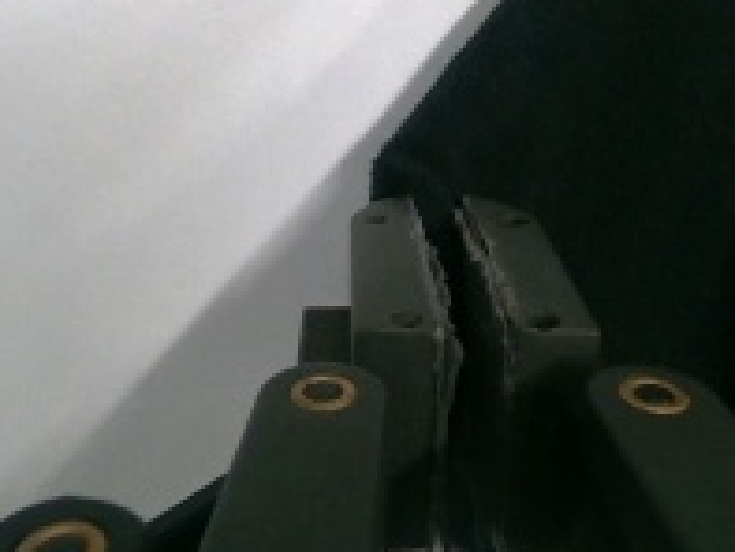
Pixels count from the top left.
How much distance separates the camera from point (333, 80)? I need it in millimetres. 130 mm
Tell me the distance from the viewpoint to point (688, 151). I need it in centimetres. 12.0 cm
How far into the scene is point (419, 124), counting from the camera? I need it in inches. 4.4 in
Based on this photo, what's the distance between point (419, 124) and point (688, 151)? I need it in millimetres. 42 mm
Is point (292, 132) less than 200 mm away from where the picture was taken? yes
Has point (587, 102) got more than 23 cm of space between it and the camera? no
